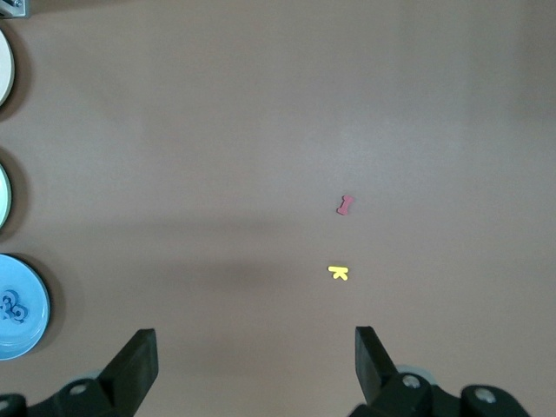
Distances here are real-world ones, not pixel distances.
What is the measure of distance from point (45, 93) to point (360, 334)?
2.298 feet

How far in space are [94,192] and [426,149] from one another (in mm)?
587

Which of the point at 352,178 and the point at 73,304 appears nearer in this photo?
the point at 352,178

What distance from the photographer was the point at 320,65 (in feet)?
1.839

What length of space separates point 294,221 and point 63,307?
18.41 inches

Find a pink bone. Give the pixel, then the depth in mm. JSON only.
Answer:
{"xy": [347, 205], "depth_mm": 573}

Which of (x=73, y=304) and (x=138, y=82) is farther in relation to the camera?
(x=73, y=304)

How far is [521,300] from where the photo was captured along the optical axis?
22.20 inches

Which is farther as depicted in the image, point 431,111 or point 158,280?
point 158,280

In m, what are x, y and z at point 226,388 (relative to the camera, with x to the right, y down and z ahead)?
(-0.099, 0.330, 0.616)

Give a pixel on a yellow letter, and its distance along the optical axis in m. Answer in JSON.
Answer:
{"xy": [338, 273], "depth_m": 0.579}

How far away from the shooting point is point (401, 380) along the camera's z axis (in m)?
0.105

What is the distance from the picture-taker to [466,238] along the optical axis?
563 millimetres

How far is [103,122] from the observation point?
0.597 meters

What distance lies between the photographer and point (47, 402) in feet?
0.345

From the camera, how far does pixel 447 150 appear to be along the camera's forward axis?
0.555m

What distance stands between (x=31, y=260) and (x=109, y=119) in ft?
1.002

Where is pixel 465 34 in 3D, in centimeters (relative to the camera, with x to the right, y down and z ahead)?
(30.1, -28.5, 54.0)

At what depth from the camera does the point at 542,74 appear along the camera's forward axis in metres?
0.535
